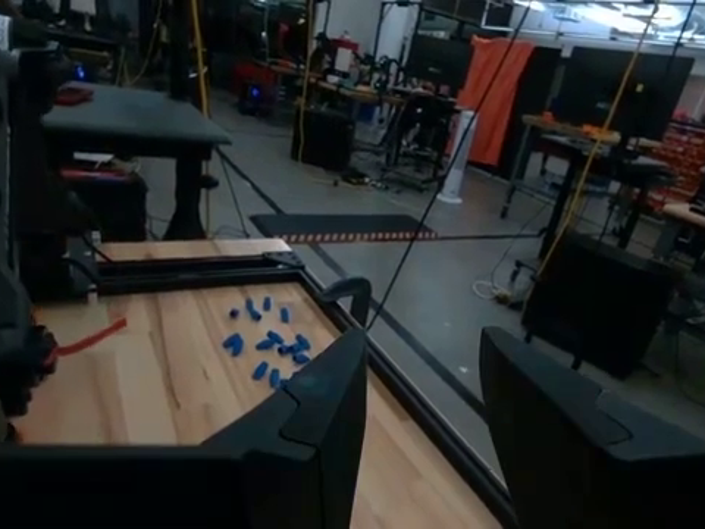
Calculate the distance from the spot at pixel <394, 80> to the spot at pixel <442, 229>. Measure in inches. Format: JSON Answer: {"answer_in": 76.3}
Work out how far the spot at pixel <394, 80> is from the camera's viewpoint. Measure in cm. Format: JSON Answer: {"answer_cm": 492.9}
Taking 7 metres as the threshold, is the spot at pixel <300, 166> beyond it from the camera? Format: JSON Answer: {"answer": false}
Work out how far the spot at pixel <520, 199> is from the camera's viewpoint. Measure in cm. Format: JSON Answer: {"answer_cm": 515.2}
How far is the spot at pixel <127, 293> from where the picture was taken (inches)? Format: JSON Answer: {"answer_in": 27.4}
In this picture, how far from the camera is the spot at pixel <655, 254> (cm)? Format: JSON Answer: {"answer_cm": 245.6}
